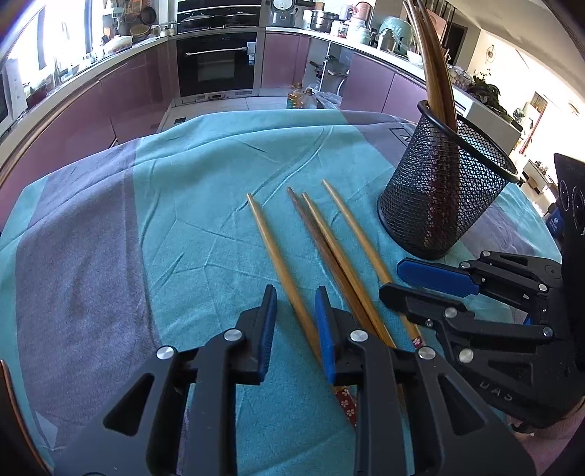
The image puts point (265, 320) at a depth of 91 millimeters.
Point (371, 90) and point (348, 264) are 1173 millimeters apart.
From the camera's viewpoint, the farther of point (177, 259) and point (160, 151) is point (160, 151).
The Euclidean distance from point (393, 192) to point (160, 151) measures 217 millimeters.
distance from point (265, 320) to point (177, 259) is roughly 80 millimeters
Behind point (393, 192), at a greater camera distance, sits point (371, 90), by 788 millimeters.
